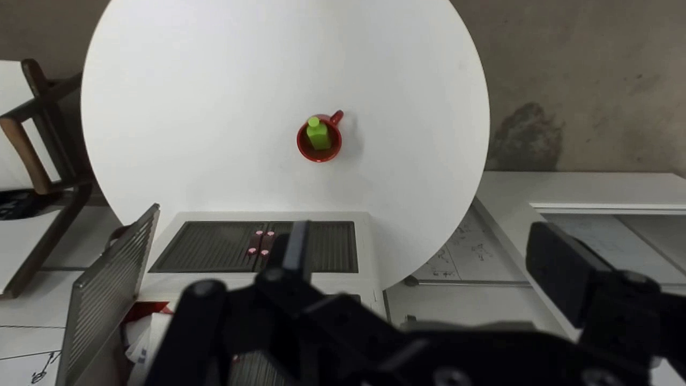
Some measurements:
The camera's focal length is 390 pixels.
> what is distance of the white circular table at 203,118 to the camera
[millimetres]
Roughly 874 millimetres.
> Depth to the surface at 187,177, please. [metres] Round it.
Looks like 0.93 metres.
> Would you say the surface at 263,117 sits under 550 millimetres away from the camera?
no
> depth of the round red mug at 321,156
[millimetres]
I'd estimate 859 millimetres.
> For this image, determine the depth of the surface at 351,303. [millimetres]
Maybe 97 millimetres.
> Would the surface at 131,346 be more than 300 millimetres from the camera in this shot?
yes
